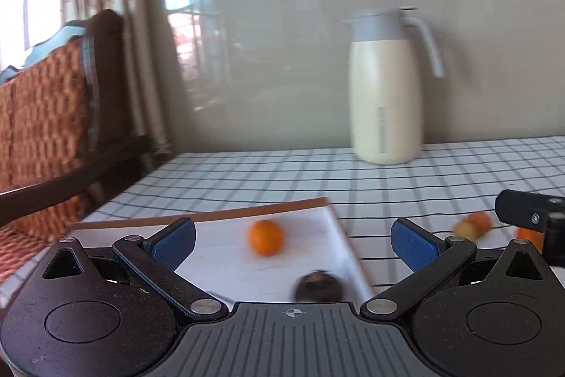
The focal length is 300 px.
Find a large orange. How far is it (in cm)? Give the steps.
Location: (266, 237)
Edge pixels: (247, 237), (284, 237)
Size in the image = 284 - 247 = 37 px
Real size ≈ 3.9 cm
Depth = focal length * real size / size in the image = 300 * 3.9 / 37 = 31.6 cm
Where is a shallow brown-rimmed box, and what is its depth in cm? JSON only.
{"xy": [315, 203], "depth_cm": 33.1}
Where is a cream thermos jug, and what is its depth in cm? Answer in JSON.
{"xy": [386, 100], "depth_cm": 48.4}
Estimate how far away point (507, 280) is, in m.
0.061
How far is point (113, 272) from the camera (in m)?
0.078
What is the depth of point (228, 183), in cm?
52.4
